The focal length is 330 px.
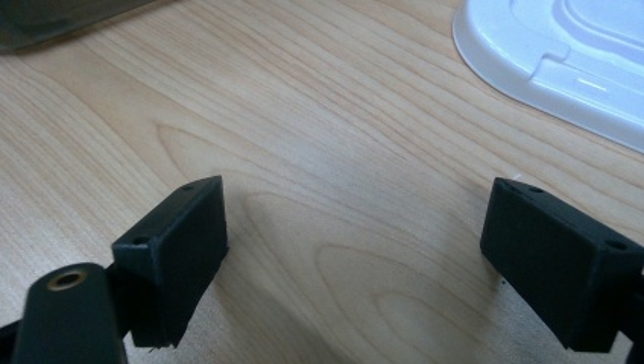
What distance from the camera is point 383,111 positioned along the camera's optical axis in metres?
0.125

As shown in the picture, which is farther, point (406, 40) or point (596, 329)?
point (406, 40)

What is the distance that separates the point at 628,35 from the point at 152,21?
20.0 cm

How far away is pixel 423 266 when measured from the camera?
9.8 centimetres

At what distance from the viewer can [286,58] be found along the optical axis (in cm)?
13.9

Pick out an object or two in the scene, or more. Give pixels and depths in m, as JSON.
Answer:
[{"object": "lid", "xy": [564, 52], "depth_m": 0.124}]

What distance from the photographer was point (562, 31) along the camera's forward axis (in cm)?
13.3

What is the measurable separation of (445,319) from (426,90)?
0.278 ft

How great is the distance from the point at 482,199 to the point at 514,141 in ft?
0.093

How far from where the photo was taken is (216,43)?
0.144 m

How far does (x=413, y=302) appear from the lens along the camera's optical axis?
0.306 feet

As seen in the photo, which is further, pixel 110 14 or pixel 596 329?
pixel 110 14

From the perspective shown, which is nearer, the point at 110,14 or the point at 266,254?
the point at 266,254

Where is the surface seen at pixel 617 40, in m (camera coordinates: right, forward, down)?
(0.116, 0.129, -0.056)

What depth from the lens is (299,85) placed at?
0.433ft

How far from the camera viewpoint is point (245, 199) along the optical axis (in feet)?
0.356

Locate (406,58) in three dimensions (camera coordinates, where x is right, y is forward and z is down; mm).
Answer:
(36, 139, -53)

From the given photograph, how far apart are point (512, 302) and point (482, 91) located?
80 millimetres
